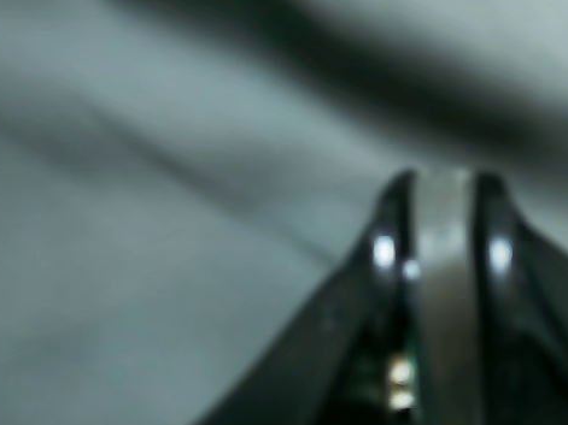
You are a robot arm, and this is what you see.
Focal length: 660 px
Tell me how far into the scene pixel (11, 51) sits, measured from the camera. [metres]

0.159 metres.

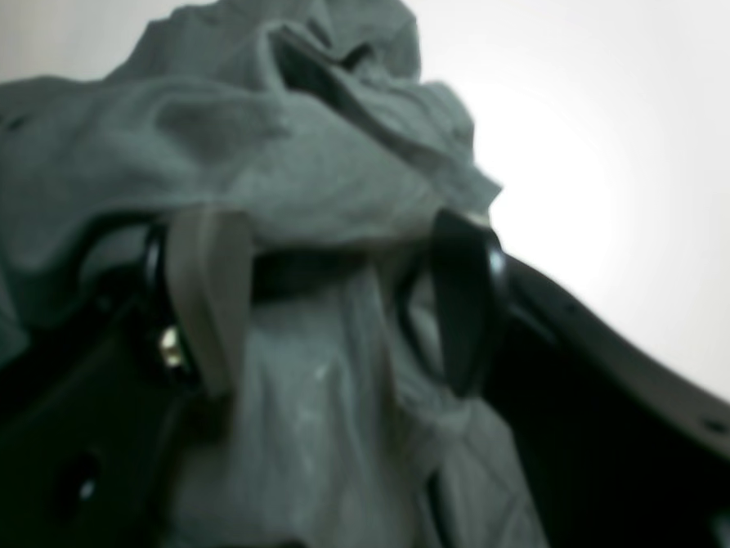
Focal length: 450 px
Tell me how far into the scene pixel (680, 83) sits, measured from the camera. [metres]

0.210 metres.

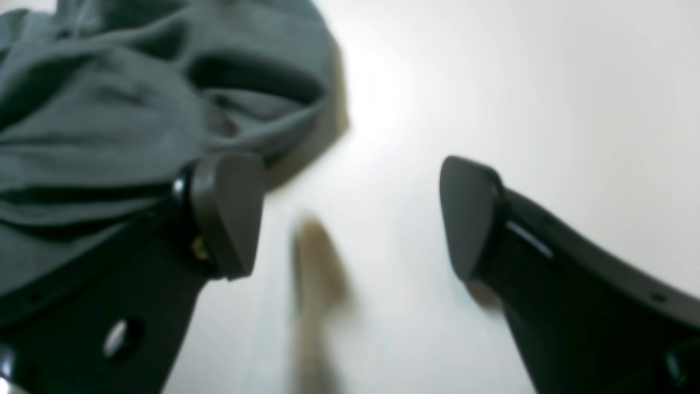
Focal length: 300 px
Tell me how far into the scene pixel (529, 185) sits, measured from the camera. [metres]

0.112 metres.

